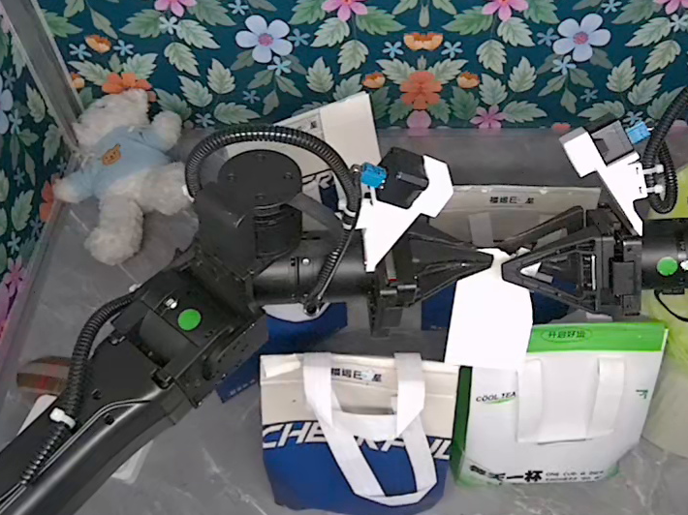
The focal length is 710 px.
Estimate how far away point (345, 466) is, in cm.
70.5
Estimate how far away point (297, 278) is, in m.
0.532
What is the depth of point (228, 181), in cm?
47.3
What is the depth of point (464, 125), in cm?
126.0
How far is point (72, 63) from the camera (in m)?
1.158
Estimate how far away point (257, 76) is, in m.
1.179
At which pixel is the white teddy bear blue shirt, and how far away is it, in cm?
(122, 163), 107.1 cm
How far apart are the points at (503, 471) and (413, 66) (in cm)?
64.5
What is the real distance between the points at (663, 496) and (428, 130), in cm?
68.2
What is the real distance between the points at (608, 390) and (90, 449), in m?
0.505
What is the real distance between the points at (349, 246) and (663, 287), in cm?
24.9
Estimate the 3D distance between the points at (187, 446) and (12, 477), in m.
0.495
